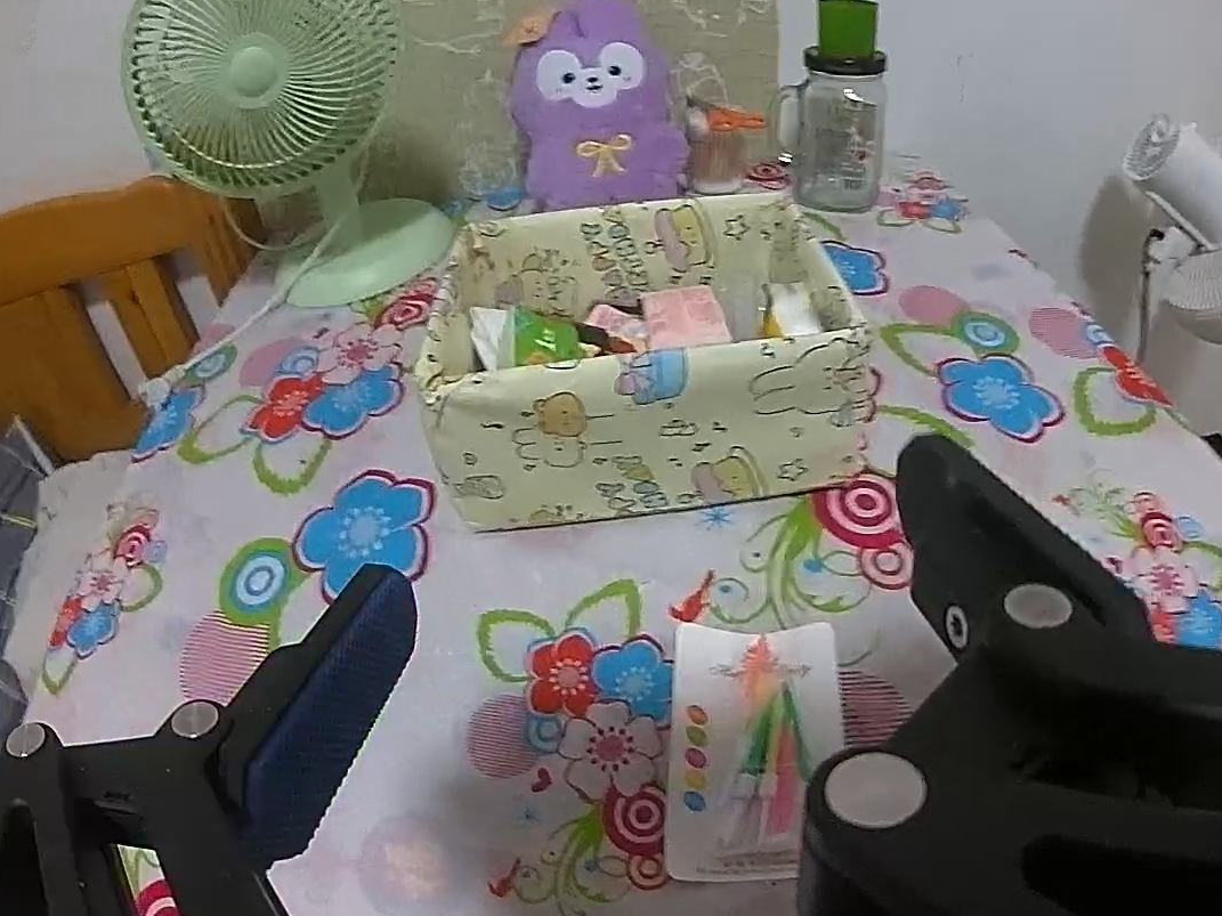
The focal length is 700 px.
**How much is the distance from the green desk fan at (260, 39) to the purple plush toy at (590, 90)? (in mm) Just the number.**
277

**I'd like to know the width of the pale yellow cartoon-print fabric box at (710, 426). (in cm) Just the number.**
19.2

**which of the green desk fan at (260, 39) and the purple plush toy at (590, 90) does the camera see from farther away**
purple plush toy

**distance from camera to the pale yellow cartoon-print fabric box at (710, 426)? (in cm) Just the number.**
30.8

